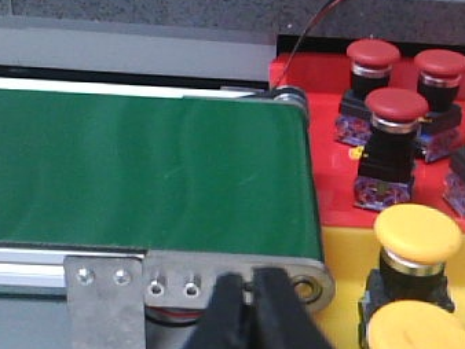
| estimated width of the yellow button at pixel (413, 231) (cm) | 4 |
